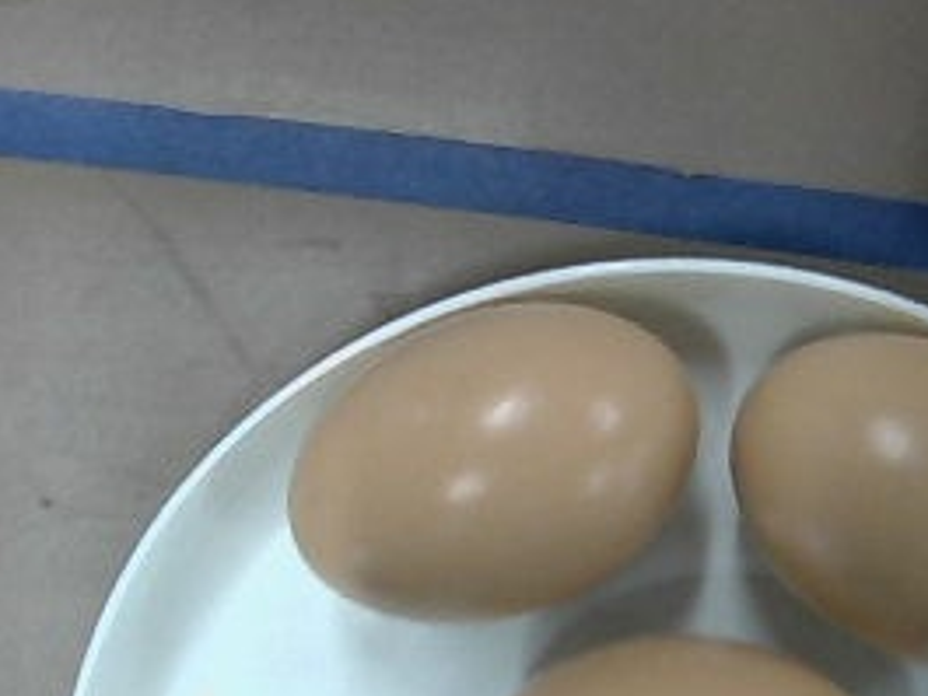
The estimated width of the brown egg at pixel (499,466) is 5.6cm.
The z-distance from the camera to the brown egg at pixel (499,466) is 20.8cm.
